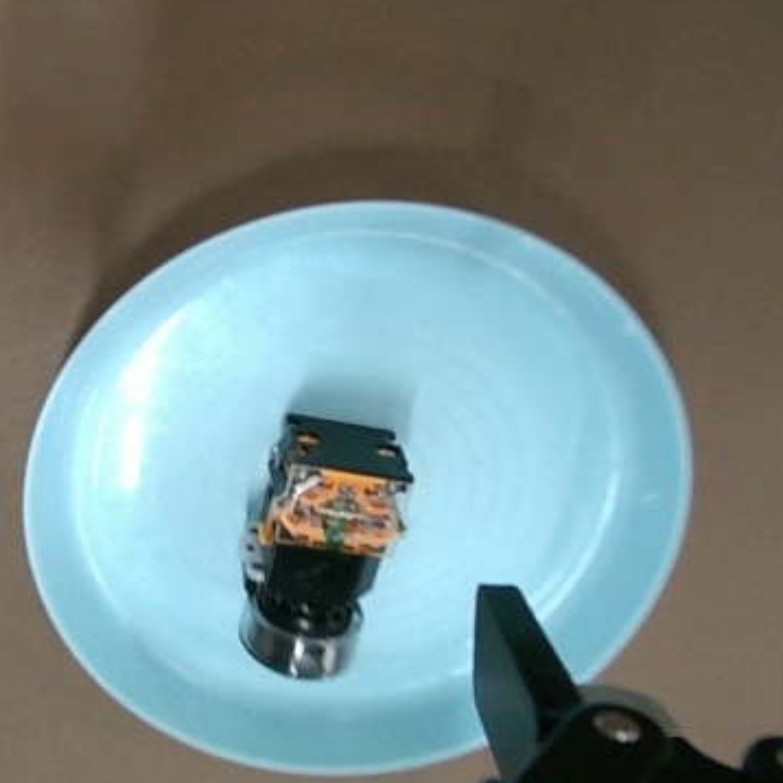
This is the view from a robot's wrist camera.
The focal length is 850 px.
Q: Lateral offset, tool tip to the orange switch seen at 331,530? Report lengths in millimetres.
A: 23 mm right
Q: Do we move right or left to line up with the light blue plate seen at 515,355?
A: Right
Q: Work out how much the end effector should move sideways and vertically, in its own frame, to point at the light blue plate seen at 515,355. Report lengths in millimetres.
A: 74 mm right; 44 mm up
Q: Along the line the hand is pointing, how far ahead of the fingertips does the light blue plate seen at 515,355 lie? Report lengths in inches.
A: 2.8 in
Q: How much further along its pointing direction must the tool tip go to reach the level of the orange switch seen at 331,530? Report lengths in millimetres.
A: 56 mm
